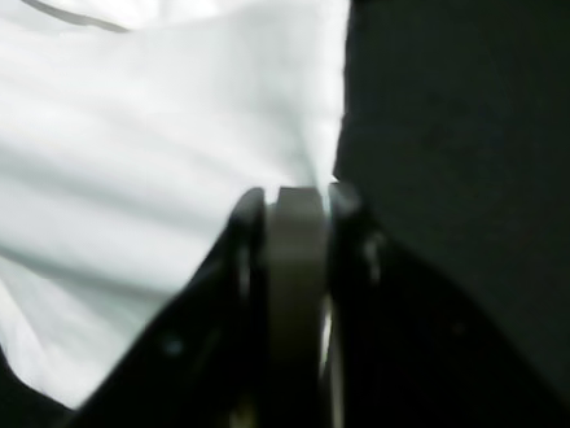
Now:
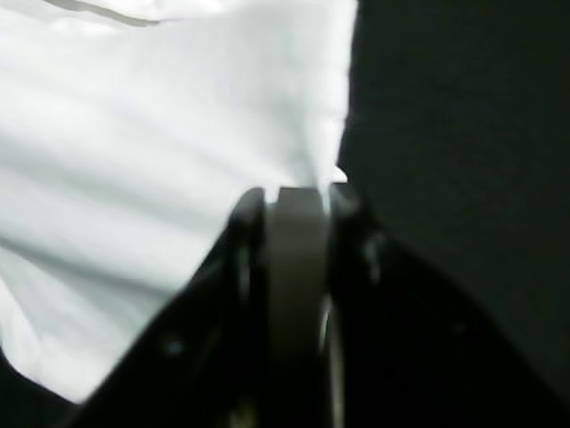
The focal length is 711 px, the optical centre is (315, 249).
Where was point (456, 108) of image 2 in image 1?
[459, 122]
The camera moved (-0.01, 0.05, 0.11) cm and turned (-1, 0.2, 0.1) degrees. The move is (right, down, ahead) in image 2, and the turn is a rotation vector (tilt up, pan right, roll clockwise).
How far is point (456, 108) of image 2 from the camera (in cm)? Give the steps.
Match in image 1: (459, 122)
Lens distortion: small
Without the rotation = (459, 122) rotated by (1, -0.2, -0.1) degrees = (457, 109)
Shift in x = 457 - 456 = 1 px, too small to triangulate
Estimated depth: about 31.6 cm
